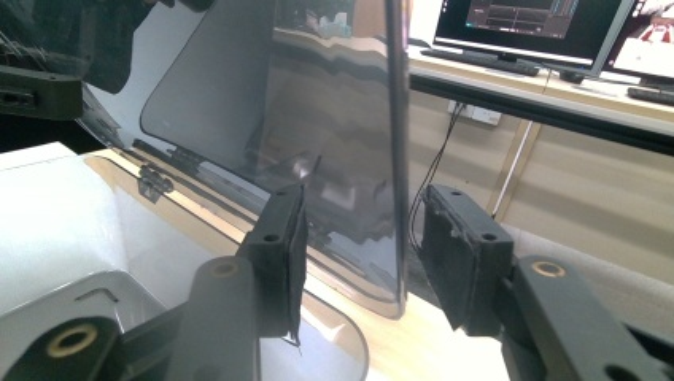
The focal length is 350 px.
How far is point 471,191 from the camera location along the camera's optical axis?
1.28 metres

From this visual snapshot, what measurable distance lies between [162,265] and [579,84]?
1.34 m

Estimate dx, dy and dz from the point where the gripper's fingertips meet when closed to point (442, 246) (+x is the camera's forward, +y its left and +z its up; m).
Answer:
(-0.027, -0.017, -0.007)

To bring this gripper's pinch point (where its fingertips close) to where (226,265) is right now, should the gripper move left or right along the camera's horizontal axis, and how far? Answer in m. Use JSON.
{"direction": "left", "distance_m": 0.031}

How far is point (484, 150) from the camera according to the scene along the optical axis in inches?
47.06

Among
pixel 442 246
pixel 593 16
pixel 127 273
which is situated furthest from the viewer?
pixel 593 16

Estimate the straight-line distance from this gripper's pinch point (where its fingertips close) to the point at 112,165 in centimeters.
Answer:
19.5

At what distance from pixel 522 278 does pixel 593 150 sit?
1.23 m

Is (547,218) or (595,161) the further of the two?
(547,218)

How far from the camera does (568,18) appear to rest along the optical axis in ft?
3.98

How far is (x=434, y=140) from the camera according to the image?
1.26 metres

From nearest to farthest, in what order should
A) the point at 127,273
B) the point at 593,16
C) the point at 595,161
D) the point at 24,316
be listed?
the point at 24,316 < the point at 127,273 < the point at 595,161 < the point at 593,16

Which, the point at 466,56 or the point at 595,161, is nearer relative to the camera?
the point at 595,161

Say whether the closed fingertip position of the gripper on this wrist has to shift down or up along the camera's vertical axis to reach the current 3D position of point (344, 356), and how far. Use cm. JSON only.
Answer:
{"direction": "down", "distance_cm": 5.6}

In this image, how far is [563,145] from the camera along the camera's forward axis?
3.537 feet

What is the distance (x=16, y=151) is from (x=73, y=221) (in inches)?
11.09

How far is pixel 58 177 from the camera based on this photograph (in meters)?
0.22

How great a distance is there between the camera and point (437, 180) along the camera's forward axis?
131.7cm

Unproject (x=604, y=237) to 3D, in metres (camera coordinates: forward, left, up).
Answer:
(1.104, -0.866, -0.153)

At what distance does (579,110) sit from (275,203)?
2.827 ft

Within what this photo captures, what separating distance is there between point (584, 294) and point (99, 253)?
11.83 inches

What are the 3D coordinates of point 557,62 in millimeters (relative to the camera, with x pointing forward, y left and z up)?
(1273, -821, 473)

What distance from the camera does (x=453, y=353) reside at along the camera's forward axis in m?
0.26

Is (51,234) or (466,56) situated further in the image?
(466,56)

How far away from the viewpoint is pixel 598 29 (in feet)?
3.85

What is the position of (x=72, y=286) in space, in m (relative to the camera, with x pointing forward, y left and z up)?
(0.252, 0.194, -0.071)

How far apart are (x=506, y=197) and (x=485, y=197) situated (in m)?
0.07
